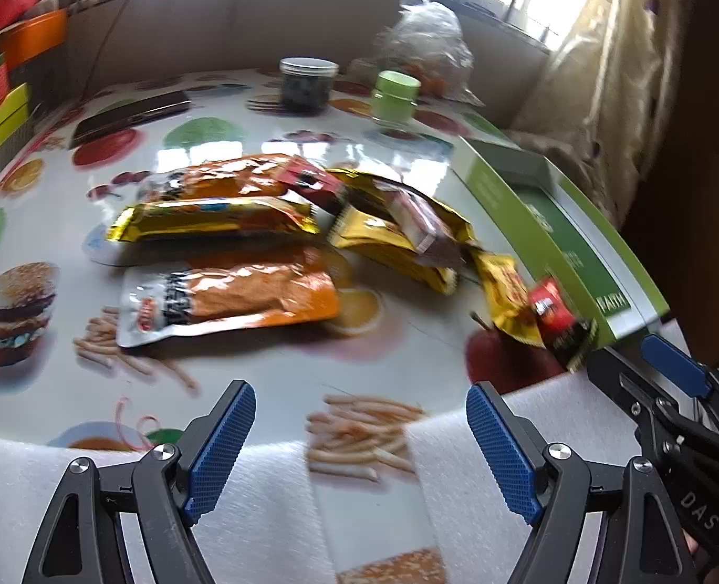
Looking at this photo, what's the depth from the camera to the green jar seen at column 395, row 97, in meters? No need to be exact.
0.33 m
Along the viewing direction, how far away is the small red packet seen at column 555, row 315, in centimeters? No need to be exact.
18 cm
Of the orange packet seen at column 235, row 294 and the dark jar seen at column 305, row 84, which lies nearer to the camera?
the orange packet
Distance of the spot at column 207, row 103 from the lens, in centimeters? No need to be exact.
33 cm
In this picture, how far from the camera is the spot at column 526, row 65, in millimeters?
594 mm
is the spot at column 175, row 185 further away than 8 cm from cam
yes
